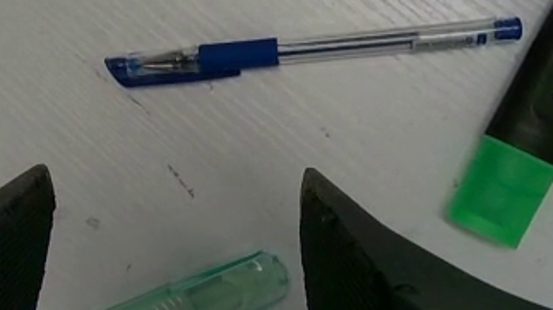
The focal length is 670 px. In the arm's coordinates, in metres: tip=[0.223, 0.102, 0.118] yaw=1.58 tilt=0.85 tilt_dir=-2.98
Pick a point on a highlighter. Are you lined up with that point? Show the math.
Highlighter: pixel (535, 127)
Where the gripper would land, going straight down: (234, 136)
Offset right in the image ≈ 0.103 m
Offset up in the image ≈ 0.007 m
Image right, in the arm's axes = (cos(yaw), sin(yaw)) = (cos(1.58), sin(1.58)) = (-0.009, 1.000)
Image up, in the arm's axes = (-sin(yaw), cos(yaw)) = (-1.000, -0.009)
Move = offset right * image right + offset up * image up = 0.103 * (-0.009, 1.000) + 0.007 * (-1.000, -0.009) = (-0.008, 0.103) m
Target = tip + move = (0.223, 0.102) + (-0.008, 0.103) = (0.215, 0.205) m
Distance to move = sqrt((-0.008)^2 + 0.103^2) = 0.103 m
Lined up (within 0.02 m)? 0.103 >= 0.02, so no
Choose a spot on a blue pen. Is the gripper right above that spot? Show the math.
Blue pen: pixel (208, 62)
Where the gripper would land, going straight down: (234, 136)
Offset right in the image ≈ -0.009 m
Offset up in the image ≈ 0.028 m
Image right, in the arm's axes = (cos(yaw), sin(yaw)) = (cos(1.58), sin(1.58)) = (-0.009, 1.000)
Image up, in the arm's axes = (-sin(yaw), cos(yaw)) = (-1.000, -0.009)
Move = offset right * image right + offset up * image up = -0.009 * (-0.009, 1.000) + 0.028 * (-1.000, -0.009) = (-0.028, -0.009) m
Target = tip + move = (0.223, 0.102) + (-0.028, -0.009) = (0.195, 0.093) m
Distance to move = sqrt((-0.028)^2 + (-0.009)^2) = 0.029 m
Lined up (within 0.02 m)? 0.029 >= 0.02, so no
